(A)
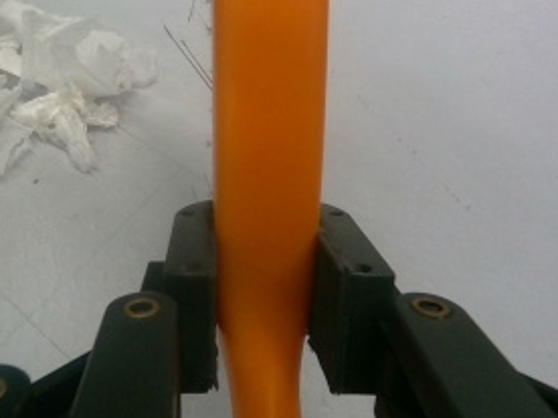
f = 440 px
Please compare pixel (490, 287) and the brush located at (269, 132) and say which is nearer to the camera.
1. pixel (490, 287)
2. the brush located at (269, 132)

2

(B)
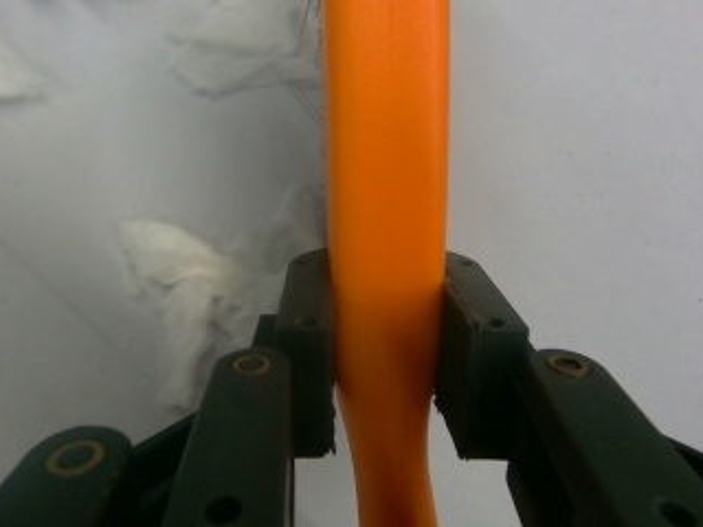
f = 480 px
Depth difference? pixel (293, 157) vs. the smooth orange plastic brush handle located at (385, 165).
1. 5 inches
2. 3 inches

2

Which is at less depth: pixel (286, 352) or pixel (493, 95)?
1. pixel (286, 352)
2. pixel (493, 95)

1

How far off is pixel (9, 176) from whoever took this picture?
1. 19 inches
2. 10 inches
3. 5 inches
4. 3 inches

3

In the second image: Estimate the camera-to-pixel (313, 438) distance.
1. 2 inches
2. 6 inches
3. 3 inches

3

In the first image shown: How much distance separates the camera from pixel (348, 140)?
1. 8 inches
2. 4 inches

1

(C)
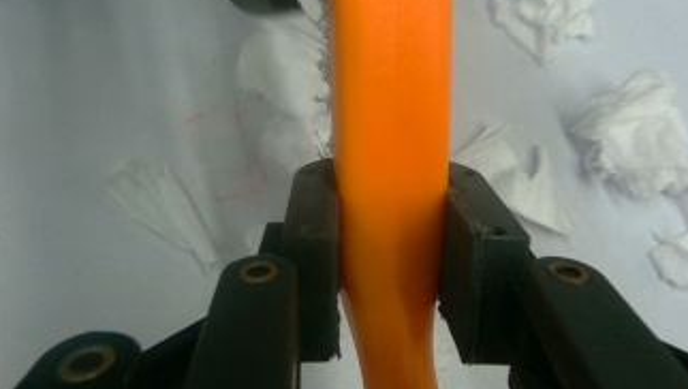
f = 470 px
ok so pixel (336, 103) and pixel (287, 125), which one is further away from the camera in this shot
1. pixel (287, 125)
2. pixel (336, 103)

1

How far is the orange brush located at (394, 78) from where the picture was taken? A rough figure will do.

3 inches

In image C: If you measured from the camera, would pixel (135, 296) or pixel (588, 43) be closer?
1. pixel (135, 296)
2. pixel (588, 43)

1

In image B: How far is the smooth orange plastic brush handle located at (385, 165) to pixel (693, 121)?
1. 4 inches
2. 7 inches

2

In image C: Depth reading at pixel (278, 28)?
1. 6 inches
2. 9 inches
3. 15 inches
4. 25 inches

2

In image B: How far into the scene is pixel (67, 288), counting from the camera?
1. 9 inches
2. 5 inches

2

